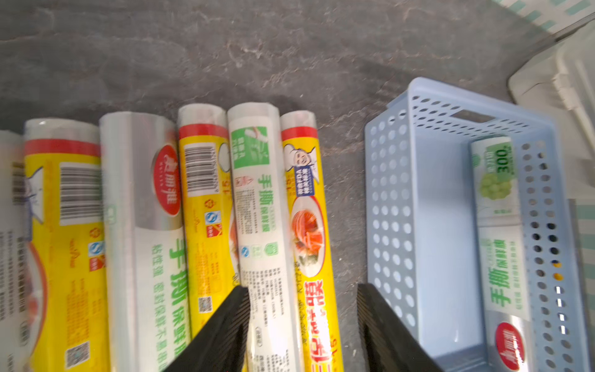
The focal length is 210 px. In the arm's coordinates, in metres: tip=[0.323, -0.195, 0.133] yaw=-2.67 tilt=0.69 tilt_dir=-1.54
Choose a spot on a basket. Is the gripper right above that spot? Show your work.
Basket: at (390, 193)
Spot straight below the gripper: (266, 262)
Error right in the image: about 0.127 m
Error up in the image: about 0.055 m
Image right, in the arm's axes = (cos(yaw), sin(yaw)) = (cos(-2.67), sin(-2.67)) = (-0.891, -0.454)
Image up, in the arm's axes = (-sin(yaw), cos(yaw)) = (0.454, -0.891)
Move = error right * image right + error up * image up = 0.127 * (-0.891, -0.454) + 0.055 * (0.454, -0.891) = (-0.088, -0.107) m
Goal = tip + move = (0.323, -0.195) + (-0.088, -0.107) = (0.235, -0.302) m
Length of the move = sqrt((-0.088)^2 + (-0.107)^2) = 0.139 m
Lined up (within 0.02 m)? 0.139 >= 0.02, so no
